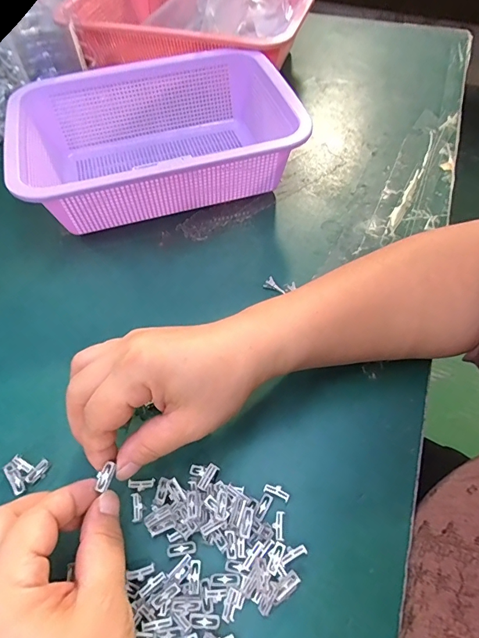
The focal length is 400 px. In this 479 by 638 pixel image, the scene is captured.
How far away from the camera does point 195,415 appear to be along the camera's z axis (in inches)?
8.37

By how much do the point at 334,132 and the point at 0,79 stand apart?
15.30 inches

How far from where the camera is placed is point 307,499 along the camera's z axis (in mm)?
248

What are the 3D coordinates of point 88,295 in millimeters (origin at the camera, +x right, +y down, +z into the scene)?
(-132, -20, 348)

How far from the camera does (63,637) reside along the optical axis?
0.512 feet

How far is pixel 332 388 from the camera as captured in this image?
0.29 metres

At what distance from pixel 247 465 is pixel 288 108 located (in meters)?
0.32

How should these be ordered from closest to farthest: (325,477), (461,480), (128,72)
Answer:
1. (461,480)
2. (325,477)
3. (128,72)

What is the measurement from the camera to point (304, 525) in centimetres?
24.0

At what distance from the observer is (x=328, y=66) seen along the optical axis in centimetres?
55.4

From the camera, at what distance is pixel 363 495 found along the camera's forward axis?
24.9 cm

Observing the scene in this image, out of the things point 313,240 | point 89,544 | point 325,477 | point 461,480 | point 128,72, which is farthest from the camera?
point 128,72

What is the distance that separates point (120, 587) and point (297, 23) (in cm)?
53.3

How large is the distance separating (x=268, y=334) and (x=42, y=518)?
14.5cm

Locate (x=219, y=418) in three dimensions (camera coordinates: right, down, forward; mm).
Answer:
(-11, 55, 217)

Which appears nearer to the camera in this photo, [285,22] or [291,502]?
[291,502]

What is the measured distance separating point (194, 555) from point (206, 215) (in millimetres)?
295

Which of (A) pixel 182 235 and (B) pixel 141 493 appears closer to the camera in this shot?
(B) pixel 141 493

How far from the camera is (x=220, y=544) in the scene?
0.744 ft

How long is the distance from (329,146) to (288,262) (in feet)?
0.59

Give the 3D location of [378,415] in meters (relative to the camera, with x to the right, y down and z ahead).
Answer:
(0.098, 0.068, 0.281)

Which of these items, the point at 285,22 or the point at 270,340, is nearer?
the point at 270,340

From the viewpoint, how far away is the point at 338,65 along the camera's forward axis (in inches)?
21.96
